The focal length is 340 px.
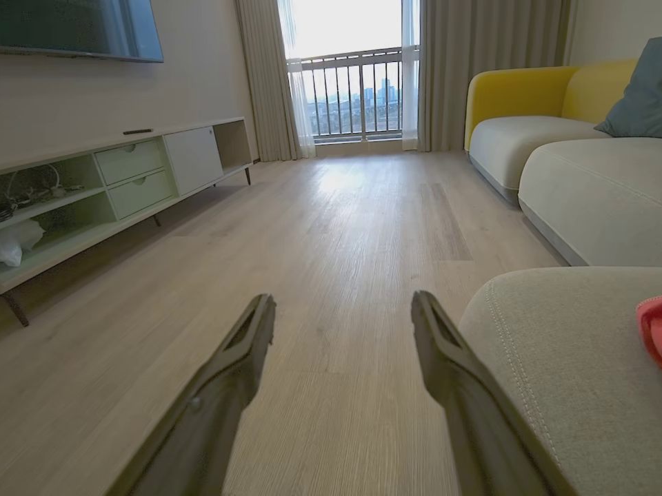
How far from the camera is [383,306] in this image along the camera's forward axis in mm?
1032

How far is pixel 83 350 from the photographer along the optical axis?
99.2 centimetres

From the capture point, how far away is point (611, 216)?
2.756 ft

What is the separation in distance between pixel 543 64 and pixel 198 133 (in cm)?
301.7

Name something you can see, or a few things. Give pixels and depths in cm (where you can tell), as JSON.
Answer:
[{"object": "bright balcony window", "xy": [347, 89]}, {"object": "low pale-green cabinet", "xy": [72, 186], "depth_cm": 138.9}, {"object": "dark screen", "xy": [44, 28], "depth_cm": 138.0}, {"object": "yellow-backed sofa", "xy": [593, 94], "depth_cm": 190.2}, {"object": "white bag", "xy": [12, 244], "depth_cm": 111.5}]

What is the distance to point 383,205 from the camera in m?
1.922

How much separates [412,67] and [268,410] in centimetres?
345.7

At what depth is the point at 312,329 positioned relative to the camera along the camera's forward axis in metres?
0.964

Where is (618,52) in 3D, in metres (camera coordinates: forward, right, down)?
(2.160, 1.901, -1.296)

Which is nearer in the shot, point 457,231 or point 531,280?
point 531,280

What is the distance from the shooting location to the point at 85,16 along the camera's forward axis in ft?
5.130

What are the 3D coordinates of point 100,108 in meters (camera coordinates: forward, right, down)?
(1.741, -1.168, -0.707)

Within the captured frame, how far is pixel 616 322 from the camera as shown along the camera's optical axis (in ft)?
1.067

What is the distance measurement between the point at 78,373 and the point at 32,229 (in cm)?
64.7

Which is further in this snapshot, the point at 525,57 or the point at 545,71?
the point at 525,57

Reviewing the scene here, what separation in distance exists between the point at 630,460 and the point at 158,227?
6.901 ft

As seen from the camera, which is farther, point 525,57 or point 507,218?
point 525,57

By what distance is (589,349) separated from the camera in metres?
0.304
